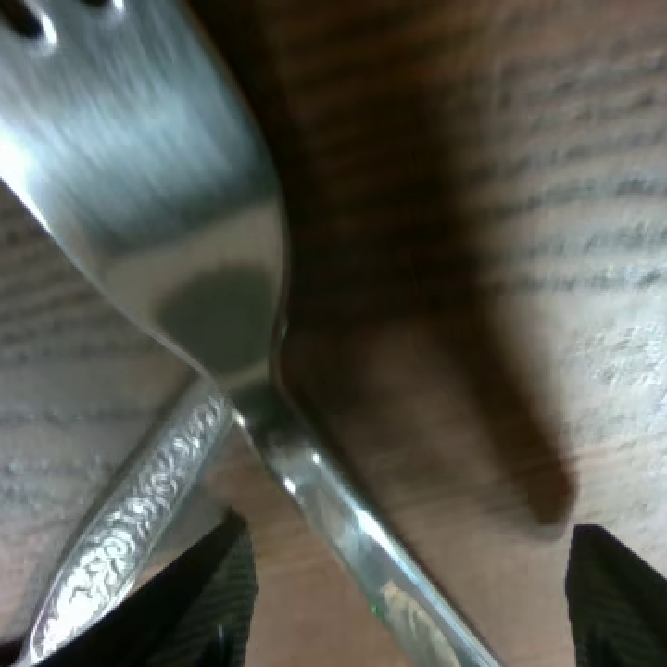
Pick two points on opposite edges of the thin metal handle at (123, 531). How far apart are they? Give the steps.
True span ≈ 1.0 cm
Endpoints: (94, 513), (152, 549)
Span in the image = √((152 − 94)² + (549 − 513)²) = 68 px
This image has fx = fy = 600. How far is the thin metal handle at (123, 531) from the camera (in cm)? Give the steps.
Depth = focal length × true span ÷ span in the image = 600 × 1.0 ÷ 68 = 8.8 cm
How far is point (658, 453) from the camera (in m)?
0.09
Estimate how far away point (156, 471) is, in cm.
8.6
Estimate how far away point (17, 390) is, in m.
0.08
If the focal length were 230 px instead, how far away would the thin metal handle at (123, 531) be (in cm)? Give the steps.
Depth = focal length × true span ÷ span in the image = 230 × 1.0 ÷ 68 = 3.4 cm
